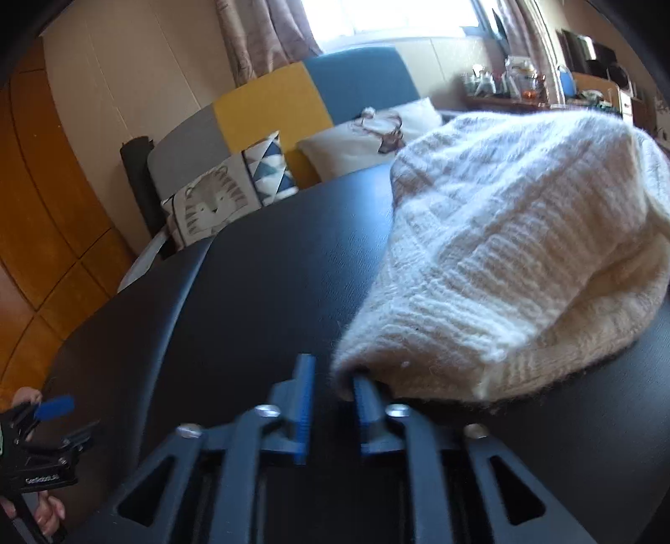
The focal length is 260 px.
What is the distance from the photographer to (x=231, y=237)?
13.37 inches

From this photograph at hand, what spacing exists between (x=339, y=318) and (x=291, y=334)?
32 millimetres

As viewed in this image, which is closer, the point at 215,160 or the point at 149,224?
the point at 215,160

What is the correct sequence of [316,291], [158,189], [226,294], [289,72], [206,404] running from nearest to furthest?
[206,404] < [316,291] < [226,294] < [289,72] < [158,189]

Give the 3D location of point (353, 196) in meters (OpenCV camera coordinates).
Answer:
(0.026, -0.109, 0.285)

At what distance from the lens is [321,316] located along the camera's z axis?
160 millimetres

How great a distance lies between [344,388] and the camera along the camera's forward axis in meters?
0.11

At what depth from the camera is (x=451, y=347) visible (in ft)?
0.27

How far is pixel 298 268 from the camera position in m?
0.21

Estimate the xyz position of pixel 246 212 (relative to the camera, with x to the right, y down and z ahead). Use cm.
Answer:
(-26.9, -25.0, 76.1)

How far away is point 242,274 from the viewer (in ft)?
0.80

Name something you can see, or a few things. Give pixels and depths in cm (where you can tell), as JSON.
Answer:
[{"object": "cream knit sweater", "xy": [515, 251]}, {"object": "black table", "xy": [260, 301], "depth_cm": 19.6}]

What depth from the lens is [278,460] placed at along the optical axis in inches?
2.42

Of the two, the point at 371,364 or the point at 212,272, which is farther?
the point at 212,272

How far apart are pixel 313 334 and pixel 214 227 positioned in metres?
0.77

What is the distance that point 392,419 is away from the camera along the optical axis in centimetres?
7.1

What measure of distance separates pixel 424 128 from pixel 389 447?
32.73 inches

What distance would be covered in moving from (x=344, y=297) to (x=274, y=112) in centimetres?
87.0
